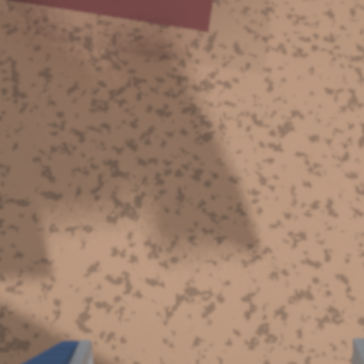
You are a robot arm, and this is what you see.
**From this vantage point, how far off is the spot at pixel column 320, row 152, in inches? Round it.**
Around 7 inches.

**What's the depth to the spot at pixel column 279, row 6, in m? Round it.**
Around 0.22 meters.

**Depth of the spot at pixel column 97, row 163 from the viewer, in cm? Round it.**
Around 18 centimeters.

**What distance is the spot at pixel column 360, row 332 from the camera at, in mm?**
Around 162 millimeters.

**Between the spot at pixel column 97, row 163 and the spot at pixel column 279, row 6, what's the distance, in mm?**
Around 89 millimeters.

